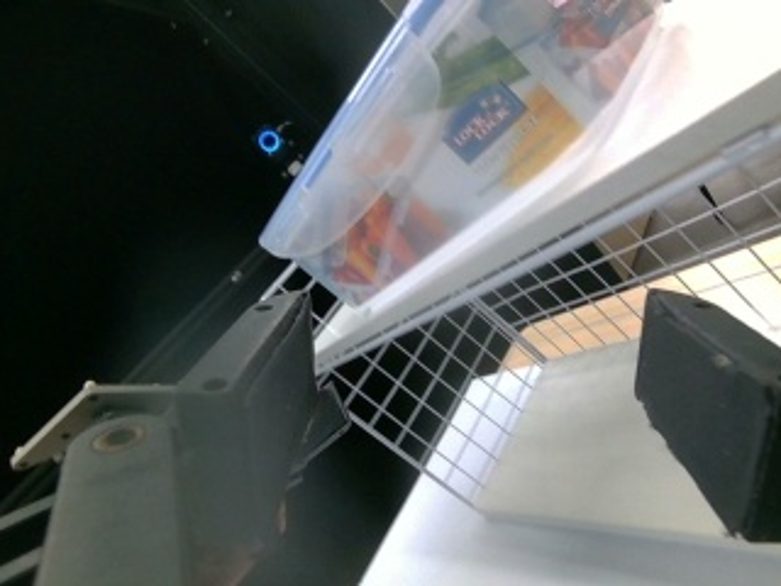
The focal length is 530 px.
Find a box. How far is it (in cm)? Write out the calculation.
Pixel: (479, 103)
Endpoints: (372, 65), (541, 176)
Span in pixels = √((541 - 372)² + (176 - 65)²) = 202 px
Actual span ≈ 6.4 cm
Depth = focal length × actual span / span in pixels = 530 × 6.4 / 202 = 16.8 cm
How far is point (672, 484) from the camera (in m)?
0.291
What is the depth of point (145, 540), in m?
0.050
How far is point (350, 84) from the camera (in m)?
1.405
